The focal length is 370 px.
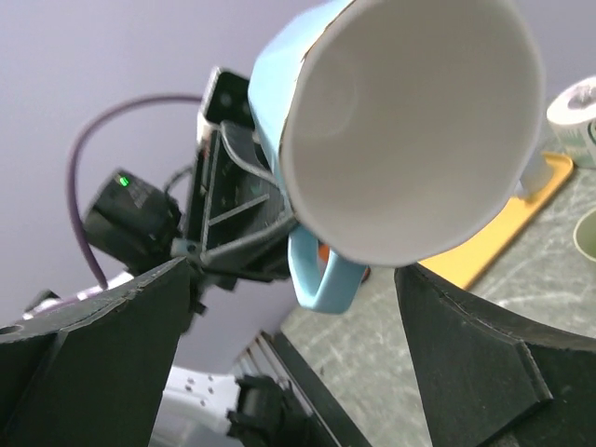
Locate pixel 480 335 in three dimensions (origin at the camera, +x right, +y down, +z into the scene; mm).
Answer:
(36, 24, 75)

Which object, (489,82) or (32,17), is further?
(32,17)

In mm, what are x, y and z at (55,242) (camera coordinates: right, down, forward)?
(-449, 38, 653)

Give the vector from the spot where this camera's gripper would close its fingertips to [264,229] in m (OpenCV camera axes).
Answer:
(-0.015, -0.015, 0.031)

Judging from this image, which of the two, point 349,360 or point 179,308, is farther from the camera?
point 349,360

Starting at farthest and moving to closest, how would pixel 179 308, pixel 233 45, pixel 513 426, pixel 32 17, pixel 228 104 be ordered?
pixel 233 45 > pixel 32 17 > pixel 228 104 > pixel 179 308 > pixel 513 426

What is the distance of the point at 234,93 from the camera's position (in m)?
0.271

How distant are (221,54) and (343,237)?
704 millimetres

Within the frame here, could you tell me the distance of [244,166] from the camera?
0.215 meters

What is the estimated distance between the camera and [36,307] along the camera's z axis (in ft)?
1.398

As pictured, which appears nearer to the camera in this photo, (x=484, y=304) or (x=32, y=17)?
(x=484, y=304)

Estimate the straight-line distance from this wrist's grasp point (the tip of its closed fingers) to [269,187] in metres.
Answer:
0.063

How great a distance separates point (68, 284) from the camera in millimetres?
675

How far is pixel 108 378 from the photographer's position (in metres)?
0.089

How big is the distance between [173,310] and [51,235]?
657 mm

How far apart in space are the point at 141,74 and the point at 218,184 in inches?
21.48

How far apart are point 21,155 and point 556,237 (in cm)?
84.5

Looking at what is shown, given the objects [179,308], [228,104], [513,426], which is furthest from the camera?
[228,104]

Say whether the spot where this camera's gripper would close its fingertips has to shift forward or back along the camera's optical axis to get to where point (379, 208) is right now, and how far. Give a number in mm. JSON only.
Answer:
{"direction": "back", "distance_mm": 37}

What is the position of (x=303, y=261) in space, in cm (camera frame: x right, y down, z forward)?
(-0.1, 1.7, 16.1)

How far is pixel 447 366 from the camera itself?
93mm

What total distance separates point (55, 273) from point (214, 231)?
2.005 ft

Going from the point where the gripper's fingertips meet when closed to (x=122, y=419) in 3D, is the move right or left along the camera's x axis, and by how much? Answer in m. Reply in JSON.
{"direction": "left", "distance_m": 0.043}

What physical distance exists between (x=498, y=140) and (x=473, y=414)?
0.070 m

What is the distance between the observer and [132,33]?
63.4 centimetres

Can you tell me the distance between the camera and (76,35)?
604 millimetres

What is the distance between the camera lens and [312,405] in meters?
0.609
